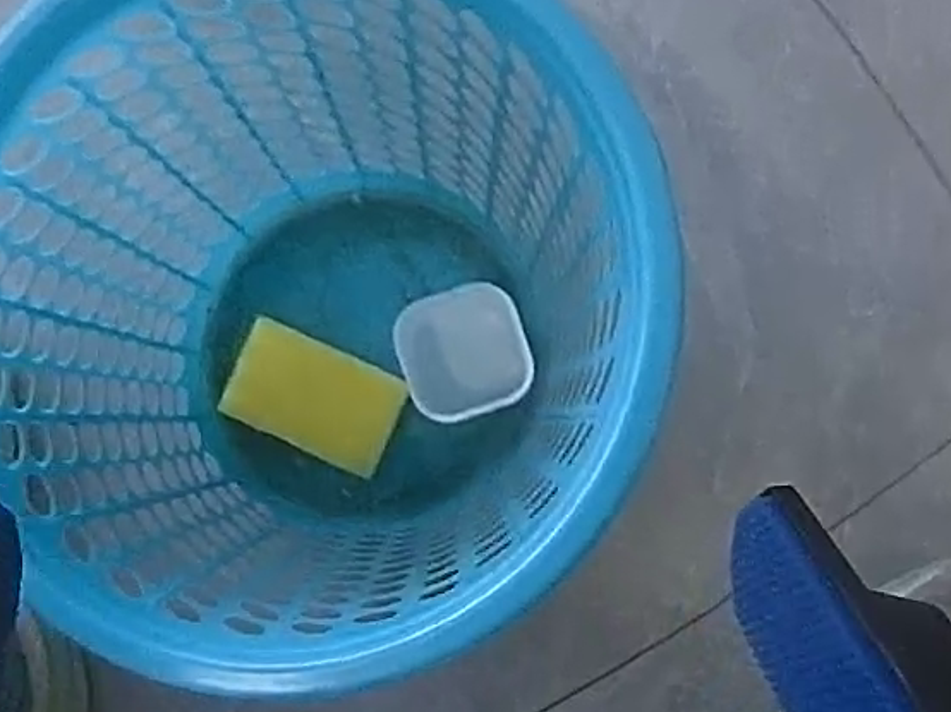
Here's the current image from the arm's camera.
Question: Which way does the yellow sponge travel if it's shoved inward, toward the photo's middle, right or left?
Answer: right

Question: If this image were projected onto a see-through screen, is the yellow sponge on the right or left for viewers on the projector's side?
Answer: left

